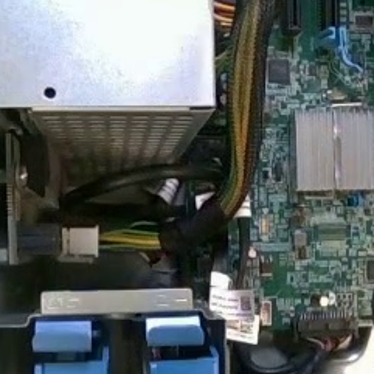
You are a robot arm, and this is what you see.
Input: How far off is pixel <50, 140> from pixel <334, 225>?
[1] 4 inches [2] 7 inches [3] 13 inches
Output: [2]
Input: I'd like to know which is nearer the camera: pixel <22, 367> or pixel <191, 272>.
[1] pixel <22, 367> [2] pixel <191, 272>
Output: [1]
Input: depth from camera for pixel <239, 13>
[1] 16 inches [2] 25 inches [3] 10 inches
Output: [3]
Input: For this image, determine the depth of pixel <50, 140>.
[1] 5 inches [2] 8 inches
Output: [2]
